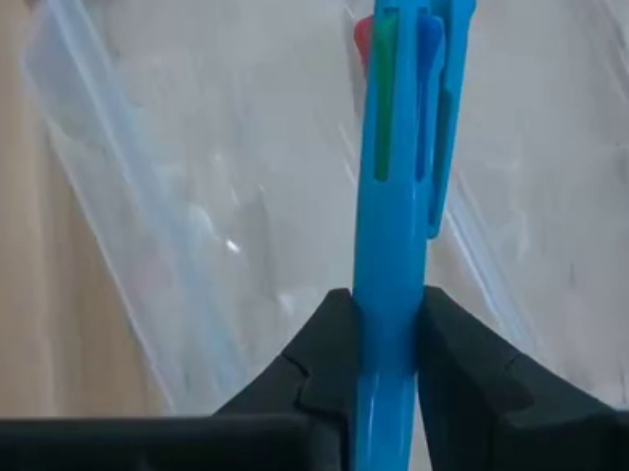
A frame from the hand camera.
Depth reading at the surface at (468,449)?
Answer: It's roughly 2.7 inches from the lens.
Depth reading at the blue pen near (394,169)?
Answer: It's roughly 3.6 inches from the lens.
Depth reading at the surface at (401,132)?
Answer: It's roughly 3.5 inches from the lens.
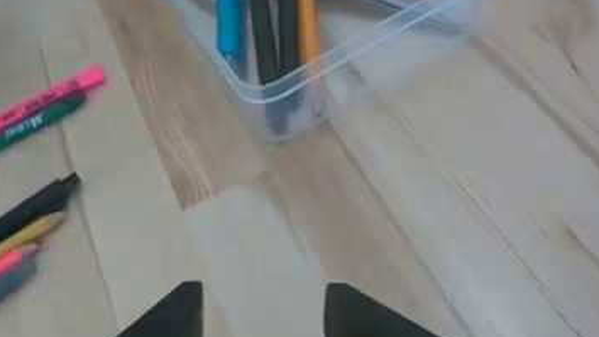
Depth reading at the surface at (268,7)?
Answer: It's roughly 11.7 inches from the lens.
Depth reading at the surface at (219,295)?
Answer: It's roughly 8.8 inches from the lens.
Depth reading at the surface at (472,154)?
Answer: It's roughly 9.6 inches from the lens.
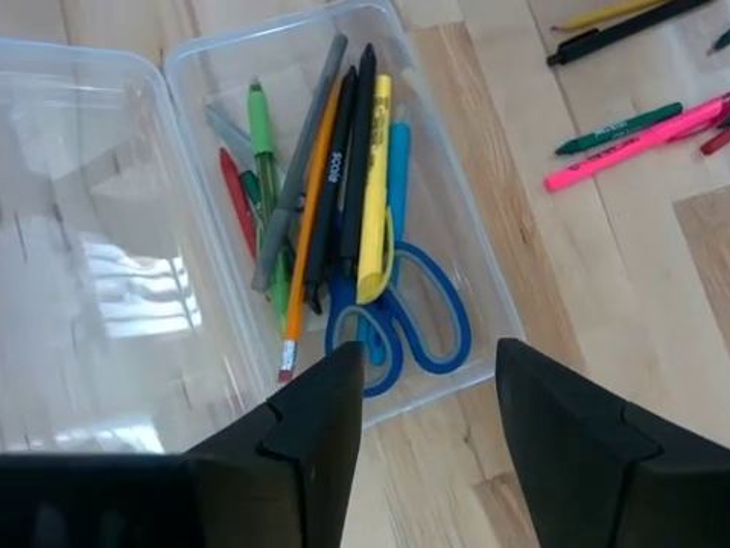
Depth reading at the wooden counter near (689,350)?
Answer: It's roughly 11.0 inches from the lens.
Depth reading at the surface at (698,197)?
Answer: It's roughly 11.6 inches from the lens.
Depth reading at the surface at (447,125)?
Answer: It's roughly 11.5 inches from the lens.
